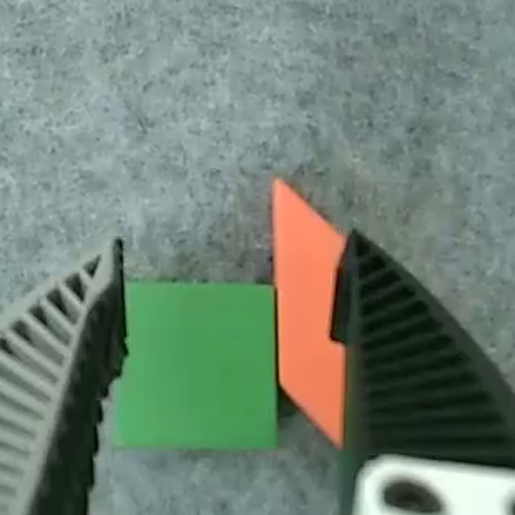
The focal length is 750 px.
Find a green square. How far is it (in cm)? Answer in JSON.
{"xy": [196, 387], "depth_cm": 16.3}
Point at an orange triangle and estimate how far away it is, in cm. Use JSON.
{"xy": [308, 246], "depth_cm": 17.3}
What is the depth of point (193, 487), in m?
0.17
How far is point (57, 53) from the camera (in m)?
0.19
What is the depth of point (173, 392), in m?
0.16
